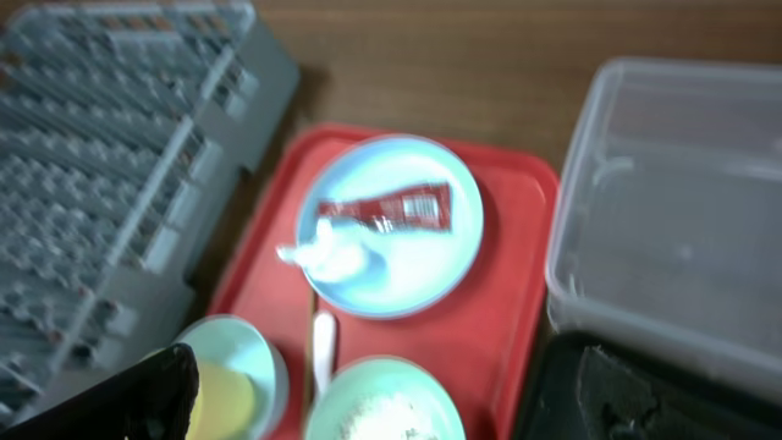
| distance, fingertips to the red sachet wrapper | 293 millimetres |
| the plate at (422, 258) lateral offset from the jaws | 31 millimetres right |
| forward TCP travel left to the plate at (422, 258) | 251 millimetres |
| fingertip-to-red tray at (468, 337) lateral offset | 67 millimetres right |
| the red tray depth value | 335 millimetres |
